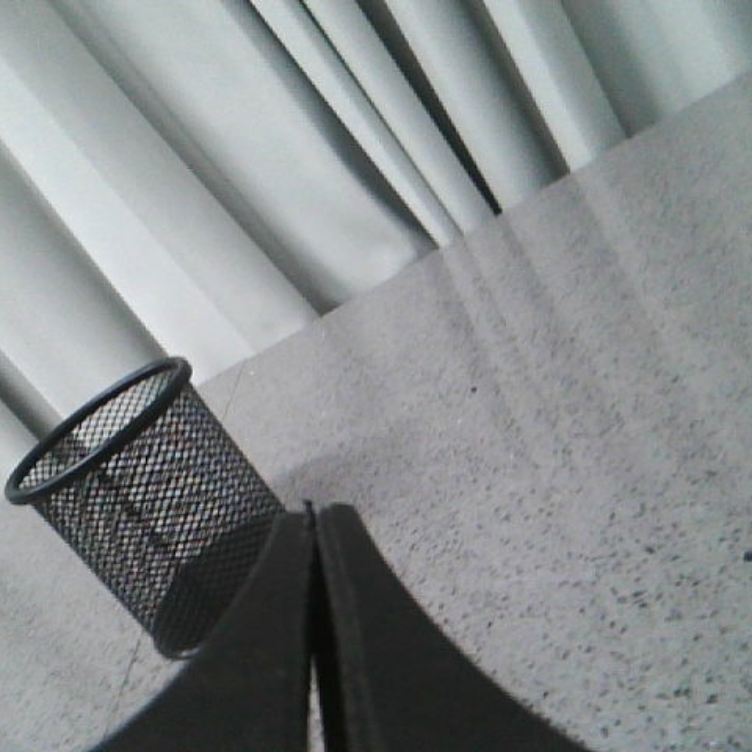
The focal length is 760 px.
### How much lateral travel brings the tool tip in line with the bucket seen at 140,492, in centimetres? Leave out the unit. Count right as positive.
-6.4

### Estimate how far from the lens the bucket seen at 140,492 is. In centimetres, please. Leave out the unit.
28.5

